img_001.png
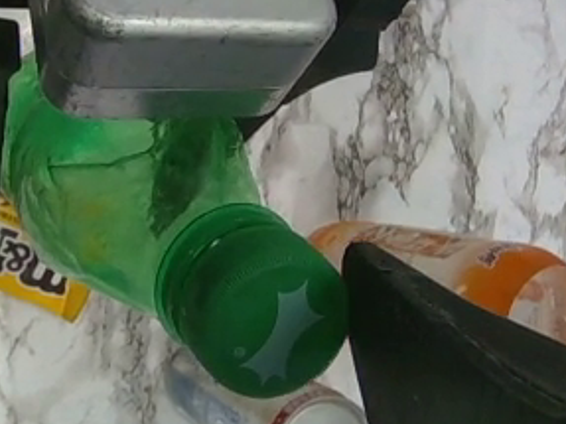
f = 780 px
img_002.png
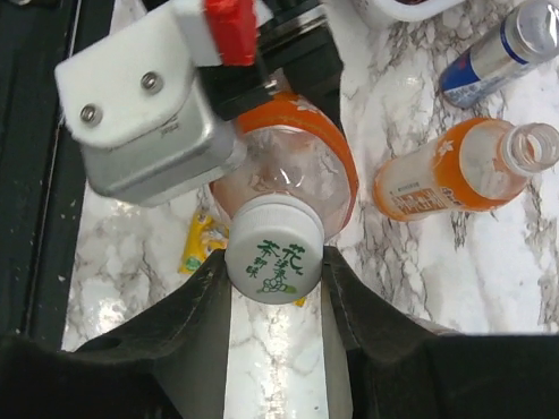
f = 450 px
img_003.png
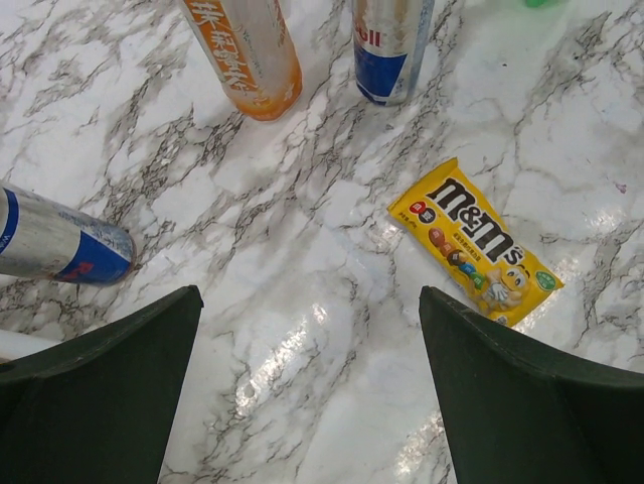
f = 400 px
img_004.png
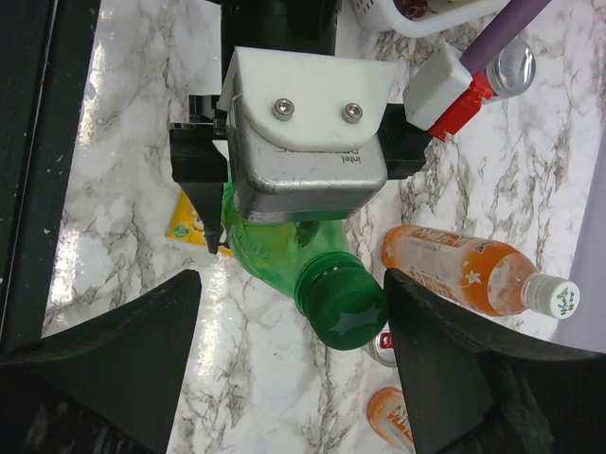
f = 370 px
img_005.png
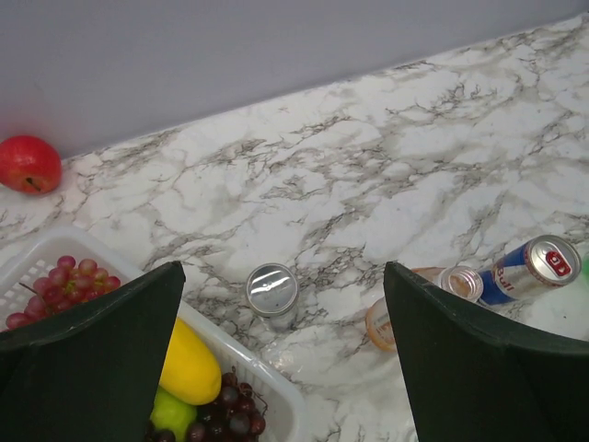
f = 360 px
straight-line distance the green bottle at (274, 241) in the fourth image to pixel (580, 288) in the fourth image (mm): 623
